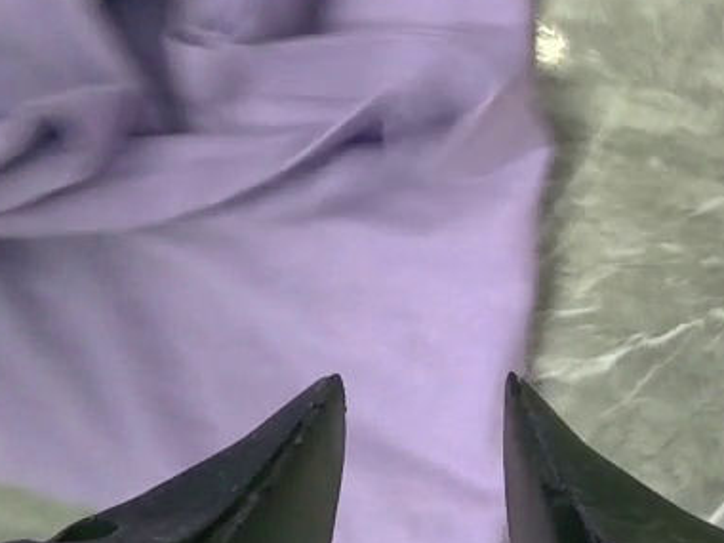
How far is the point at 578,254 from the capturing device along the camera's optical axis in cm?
22.5

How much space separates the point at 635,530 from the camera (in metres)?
0.072

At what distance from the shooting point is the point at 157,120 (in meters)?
0.262

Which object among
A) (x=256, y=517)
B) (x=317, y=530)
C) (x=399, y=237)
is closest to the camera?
(x=256, y=517)

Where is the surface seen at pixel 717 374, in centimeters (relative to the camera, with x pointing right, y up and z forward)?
(10.8, -3.1, 21.6)

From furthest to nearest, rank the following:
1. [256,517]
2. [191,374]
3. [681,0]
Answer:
[191,374]
[681,0]
[256,517]

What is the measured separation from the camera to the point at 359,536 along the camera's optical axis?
0.275 meters

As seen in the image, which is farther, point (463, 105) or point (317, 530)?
point (463, 105)

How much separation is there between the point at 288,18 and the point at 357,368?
116mm

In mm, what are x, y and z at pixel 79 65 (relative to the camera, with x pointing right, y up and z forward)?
(-96, 70, 272)

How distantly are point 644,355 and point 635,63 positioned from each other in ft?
0.285

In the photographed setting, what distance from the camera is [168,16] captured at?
25.7 cm

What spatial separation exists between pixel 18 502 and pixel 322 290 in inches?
7.41

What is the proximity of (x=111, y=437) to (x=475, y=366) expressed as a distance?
152 millimetres

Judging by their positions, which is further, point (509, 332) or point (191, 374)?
point (191, 374)

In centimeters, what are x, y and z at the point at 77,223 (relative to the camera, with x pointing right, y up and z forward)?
(-9.9, 1.6, 27.6)

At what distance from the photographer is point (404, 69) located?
228 millimetres

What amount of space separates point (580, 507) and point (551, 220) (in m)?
0.155

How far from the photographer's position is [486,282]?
0.773ft

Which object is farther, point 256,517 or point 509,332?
point 509,332

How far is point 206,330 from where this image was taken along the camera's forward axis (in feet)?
0.911

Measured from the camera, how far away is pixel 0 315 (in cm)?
30.7

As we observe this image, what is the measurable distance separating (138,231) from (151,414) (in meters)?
0.071
